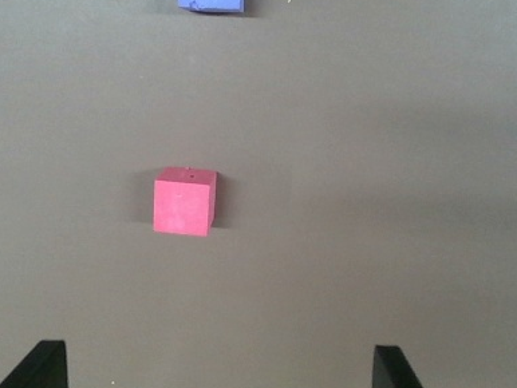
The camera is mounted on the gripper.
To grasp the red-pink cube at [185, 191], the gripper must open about 6.4 centimeters.
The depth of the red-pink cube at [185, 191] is 56.0 centimeters.
